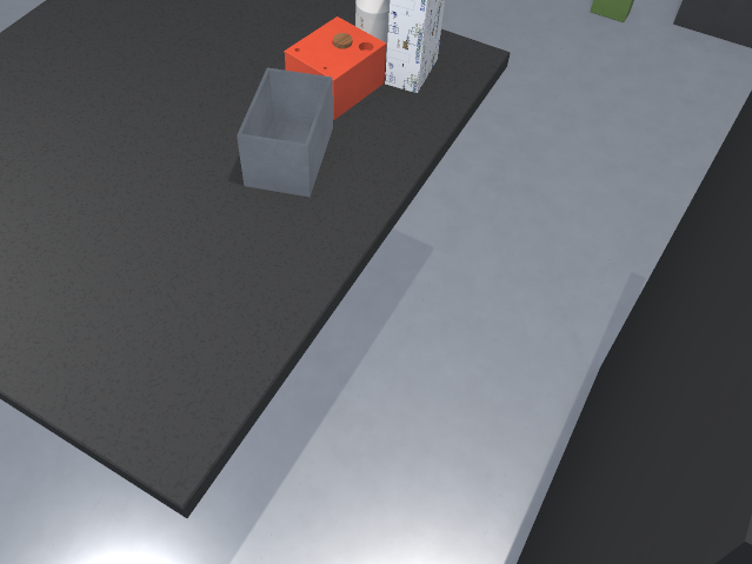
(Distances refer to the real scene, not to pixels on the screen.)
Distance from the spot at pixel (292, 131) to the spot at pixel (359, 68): 12 cm
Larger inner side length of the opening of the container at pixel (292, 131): 12 cm
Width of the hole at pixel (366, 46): 2 cm
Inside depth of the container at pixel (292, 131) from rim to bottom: 8 cm
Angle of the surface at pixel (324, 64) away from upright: 90°
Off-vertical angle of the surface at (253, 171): 0°
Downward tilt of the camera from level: 54°
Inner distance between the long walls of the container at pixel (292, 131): 8 cm
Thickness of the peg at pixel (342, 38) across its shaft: 3 cm
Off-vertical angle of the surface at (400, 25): 0°
